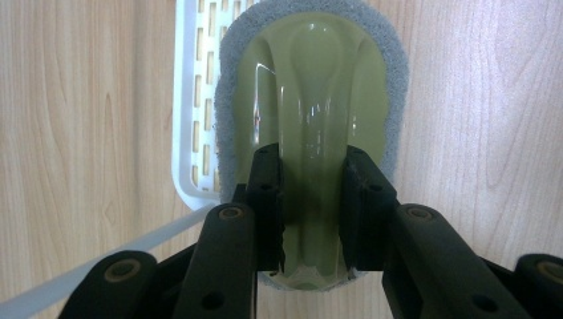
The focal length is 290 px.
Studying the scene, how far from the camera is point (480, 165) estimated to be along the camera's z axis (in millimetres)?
171

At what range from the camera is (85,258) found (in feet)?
0.872

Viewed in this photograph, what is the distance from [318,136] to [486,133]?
0.438ft

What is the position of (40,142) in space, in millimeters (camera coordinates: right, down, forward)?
(-219, -15, 259)

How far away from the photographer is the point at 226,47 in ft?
0.381

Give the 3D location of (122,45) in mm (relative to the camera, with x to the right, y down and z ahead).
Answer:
(-125, -90, 225)

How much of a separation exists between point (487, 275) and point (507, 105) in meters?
0.153

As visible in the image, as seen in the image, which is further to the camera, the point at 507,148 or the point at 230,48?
the point at 507,148

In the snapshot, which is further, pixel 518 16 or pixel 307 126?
pixel 518 16

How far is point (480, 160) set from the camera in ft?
0.561

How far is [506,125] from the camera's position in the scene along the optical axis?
165 mm

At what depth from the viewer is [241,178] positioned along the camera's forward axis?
0.419 feet

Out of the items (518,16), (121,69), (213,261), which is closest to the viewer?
(213,261)

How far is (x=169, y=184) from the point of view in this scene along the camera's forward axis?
0.232 metres

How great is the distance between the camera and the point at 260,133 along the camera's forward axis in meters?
0.111

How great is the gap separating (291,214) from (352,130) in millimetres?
39

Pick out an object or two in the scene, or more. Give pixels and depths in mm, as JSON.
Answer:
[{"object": "scrubber", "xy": [312, 85], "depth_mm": 91}, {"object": "white slotted tray", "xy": [193, 100], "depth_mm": 203}]

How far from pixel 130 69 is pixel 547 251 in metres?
0.307
